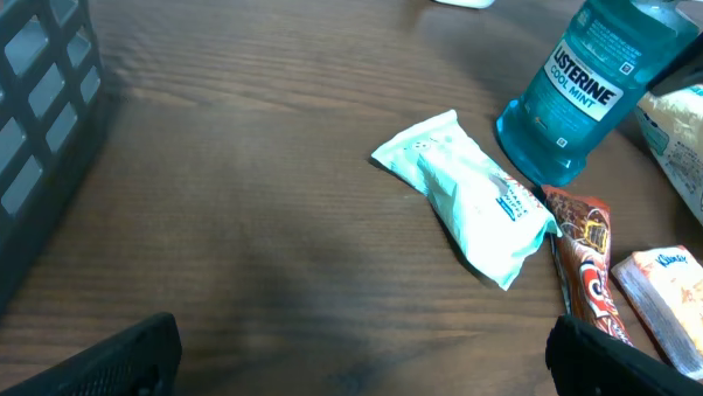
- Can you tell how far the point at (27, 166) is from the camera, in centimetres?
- around 16.7 cm
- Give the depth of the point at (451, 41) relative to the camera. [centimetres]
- around 40.2 cm
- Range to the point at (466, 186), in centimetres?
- around 23.5 cm
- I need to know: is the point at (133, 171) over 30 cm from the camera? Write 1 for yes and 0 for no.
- 0
